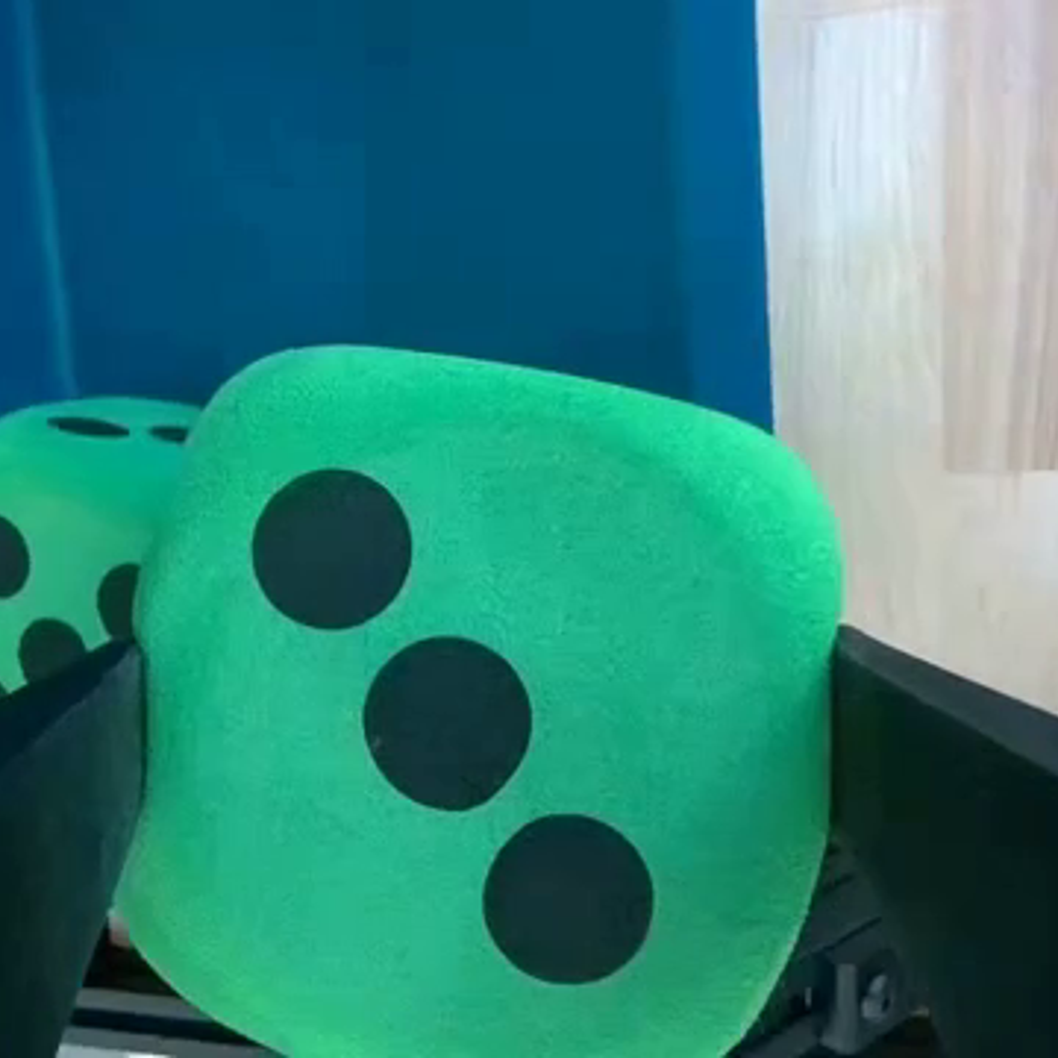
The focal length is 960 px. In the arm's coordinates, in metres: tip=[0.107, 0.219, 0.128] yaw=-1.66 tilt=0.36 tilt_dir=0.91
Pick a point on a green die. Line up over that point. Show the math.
Green die: at (486, 721)
Where the gripper would land: (499, 686)
Error right in the image ≈ 0.001 m
Error up in the image ≈ 0.000 m
Image right, in the arm's axes = (cos(yaw), sin(yaw)) = (cos(-1.66), sin(-1.66)) = (-0.089, -0.996)
Image up, in the arm's axes = (-sin(yaw), cos(yaw)) = (0.996, -0.089)
Move = error right · image right + error up · image up = 0.001 · (-0.089, -0.996) + 0.000 · (0.996, -0.089) = (0.000, -0.001) m
Goal = tip + move = (0.107, 0.219) + (0.000, -0.001) = (0.107, 0.218) m
Length of the move = √(0.000² + (-0.001)²) = 0.001 m
Lined up before moving (within 0.02 m)? 0.001 < 0.02, so yes
